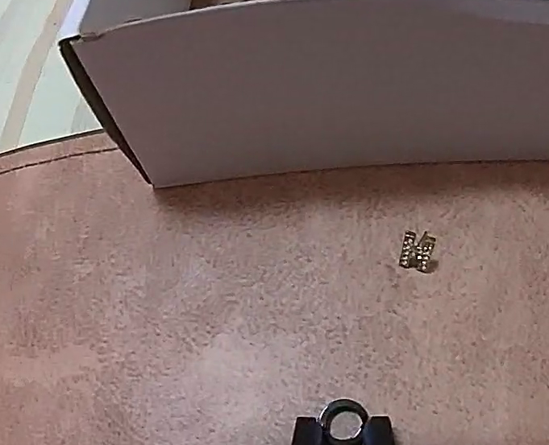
Which one is deeper in the image, the point at (462, 348) or the point at (314, 157)?
A) the point at (314, 157)
B) the point at (462, 348)
-> A
Checking: how far is the point at (134, 182) from my camera right now?
A) 0.172 m
B) 0.332 m
-> A
Work out how far the point at (460, 163) is from the camera's viewpoint.
A) 0.266 m
B) 0.057 m
C) 0.159 m
D) 0.095 m
-> C
